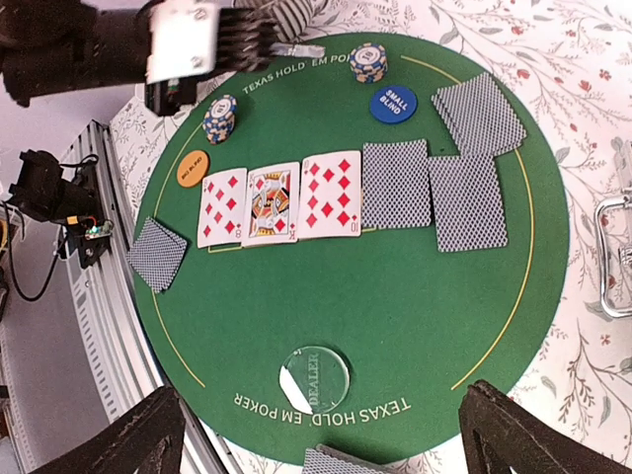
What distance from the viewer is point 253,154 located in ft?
1.19

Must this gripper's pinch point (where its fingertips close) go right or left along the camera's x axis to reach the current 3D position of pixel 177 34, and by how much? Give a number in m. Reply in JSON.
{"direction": "left", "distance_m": 0.076}

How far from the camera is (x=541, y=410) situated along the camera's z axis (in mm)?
206

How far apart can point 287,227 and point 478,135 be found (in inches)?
7.95

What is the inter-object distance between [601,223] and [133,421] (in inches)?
13.51

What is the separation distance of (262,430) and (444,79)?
1.290 feet

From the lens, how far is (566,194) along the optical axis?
9.58 inches

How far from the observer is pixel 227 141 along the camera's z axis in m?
0.38

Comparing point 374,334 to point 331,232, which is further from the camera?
point 331,232

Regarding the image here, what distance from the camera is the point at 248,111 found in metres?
0.39

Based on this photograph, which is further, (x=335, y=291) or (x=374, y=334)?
(x=335, y=291)

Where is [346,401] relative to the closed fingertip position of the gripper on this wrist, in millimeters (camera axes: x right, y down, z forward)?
(23, 88, 167)

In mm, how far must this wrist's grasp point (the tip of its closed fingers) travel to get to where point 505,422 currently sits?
53

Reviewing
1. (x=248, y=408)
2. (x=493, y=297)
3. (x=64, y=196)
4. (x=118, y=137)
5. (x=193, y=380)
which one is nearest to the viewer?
(x=493, y=297)

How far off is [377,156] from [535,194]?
0.497 ft

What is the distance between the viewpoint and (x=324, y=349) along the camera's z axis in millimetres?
278

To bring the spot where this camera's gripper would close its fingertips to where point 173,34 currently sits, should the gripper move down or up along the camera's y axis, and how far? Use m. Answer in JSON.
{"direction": "up", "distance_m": 0.161}

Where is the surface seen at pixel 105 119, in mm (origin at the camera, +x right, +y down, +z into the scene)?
(-431, -233, 564)

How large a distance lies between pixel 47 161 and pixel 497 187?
0.53 metres

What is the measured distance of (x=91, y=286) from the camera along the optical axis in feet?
1.33

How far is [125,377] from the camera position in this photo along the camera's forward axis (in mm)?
345

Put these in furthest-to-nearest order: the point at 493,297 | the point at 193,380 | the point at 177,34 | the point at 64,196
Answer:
1. the point at 64,196
2. the point at 193,380
3. the point at 493,297
4. the point at 177,34

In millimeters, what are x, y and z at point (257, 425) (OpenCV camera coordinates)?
(-57, 178, 278)

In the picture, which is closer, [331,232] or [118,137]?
[331,232]

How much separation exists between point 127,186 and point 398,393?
0.44 meters

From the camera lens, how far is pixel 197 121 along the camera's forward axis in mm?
414

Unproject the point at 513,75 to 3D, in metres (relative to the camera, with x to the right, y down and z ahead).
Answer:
(0.207, -0.169, 0.289)
